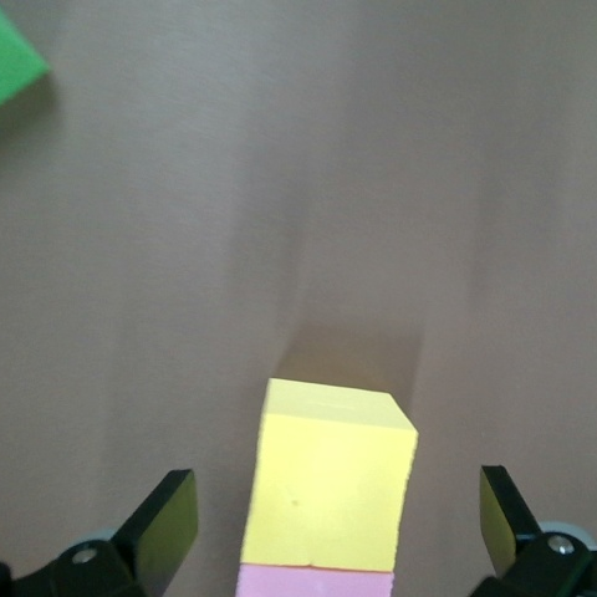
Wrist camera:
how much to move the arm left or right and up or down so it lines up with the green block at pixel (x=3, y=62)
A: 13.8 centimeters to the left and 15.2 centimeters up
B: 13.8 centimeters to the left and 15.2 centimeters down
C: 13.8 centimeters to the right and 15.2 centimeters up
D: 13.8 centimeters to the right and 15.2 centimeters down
A
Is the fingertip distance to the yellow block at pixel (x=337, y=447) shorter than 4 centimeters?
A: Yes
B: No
A
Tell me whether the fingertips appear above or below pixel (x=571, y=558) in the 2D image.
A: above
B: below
A
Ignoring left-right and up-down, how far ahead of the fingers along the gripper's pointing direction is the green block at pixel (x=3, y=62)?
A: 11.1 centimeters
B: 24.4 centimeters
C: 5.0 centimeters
C
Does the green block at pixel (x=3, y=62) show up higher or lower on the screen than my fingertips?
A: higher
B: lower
A
